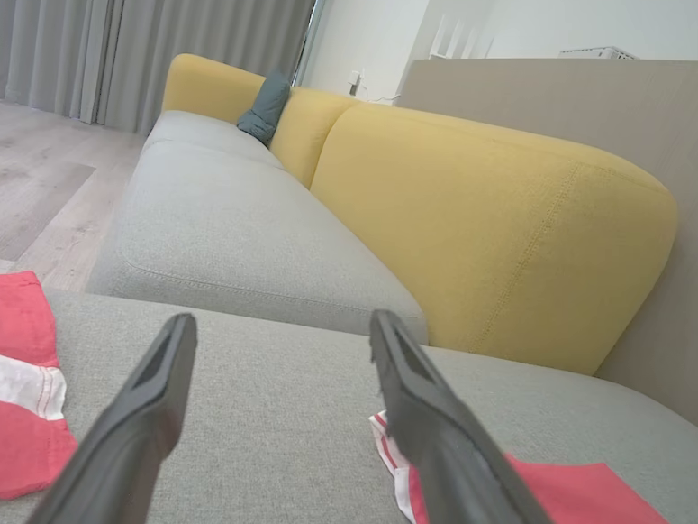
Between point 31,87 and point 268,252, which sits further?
point 31,87

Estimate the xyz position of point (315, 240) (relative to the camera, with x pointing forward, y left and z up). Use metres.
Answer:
(0.861, 0.066, 0.042)

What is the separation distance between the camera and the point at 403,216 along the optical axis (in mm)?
1042

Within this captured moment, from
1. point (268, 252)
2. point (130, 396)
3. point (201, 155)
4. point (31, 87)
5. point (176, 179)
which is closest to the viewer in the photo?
point (130, 396)

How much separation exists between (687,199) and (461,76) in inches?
35.54

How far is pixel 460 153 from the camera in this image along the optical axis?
0.92 meters

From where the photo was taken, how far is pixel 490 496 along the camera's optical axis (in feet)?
0.20

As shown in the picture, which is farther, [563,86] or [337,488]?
[563,86]

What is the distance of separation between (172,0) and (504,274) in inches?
135.09

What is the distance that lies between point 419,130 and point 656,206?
1.698ft

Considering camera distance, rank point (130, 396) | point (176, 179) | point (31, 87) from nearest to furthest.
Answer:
point (130, 396)
point (176, 179)
point (31, 87)

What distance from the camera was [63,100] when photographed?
10.008 feet

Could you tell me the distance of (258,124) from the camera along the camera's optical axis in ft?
7.78

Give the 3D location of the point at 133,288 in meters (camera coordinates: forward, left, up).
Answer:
(0.571, 0.296, -0.035)

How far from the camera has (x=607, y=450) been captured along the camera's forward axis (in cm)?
46.3

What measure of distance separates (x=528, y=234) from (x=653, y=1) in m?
0.99

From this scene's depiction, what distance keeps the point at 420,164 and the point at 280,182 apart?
1.588 feet

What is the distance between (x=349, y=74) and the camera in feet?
8.15

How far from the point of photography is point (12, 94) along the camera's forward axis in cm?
289.8

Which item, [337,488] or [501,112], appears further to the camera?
[501,112]

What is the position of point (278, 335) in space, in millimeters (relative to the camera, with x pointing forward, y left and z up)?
(465, 75, -78)

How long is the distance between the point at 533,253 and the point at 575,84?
61.6 cm

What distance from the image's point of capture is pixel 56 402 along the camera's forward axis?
0.25 m
